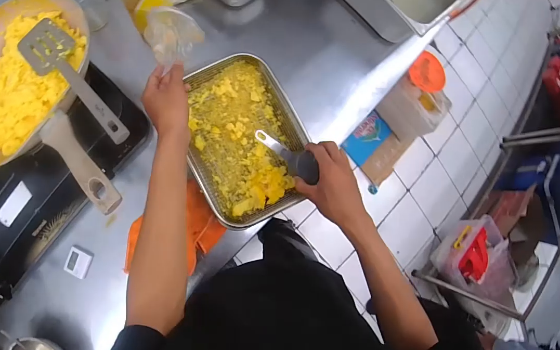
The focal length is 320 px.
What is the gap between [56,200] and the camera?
477mm

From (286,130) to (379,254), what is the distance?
0.303 m

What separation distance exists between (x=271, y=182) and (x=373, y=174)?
3.649 feet

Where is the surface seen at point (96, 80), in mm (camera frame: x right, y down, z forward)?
(-339, -197, 525)

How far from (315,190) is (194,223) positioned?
23.8 centimetres

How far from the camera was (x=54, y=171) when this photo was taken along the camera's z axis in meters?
0.464

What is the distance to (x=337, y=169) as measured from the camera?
1.605 ft

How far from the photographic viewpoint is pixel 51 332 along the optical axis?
526 millimetres

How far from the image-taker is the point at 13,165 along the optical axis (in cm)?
43.9

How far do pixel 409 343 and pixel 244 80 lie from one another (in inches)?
21.26

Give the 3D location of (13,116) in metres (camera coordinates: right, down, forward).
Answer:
(-0.411, -0.118, 0.373)

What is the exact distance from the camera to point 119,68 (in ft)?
2.066

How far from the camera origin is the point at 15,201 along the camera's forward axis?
440 mm

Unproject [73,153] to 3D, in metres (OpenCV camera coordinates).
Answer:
(-0.254, -0.037, 0.340)

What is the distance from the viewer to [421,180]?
1.670 meters

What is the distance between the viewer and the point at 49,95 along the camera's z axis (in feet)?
1.294
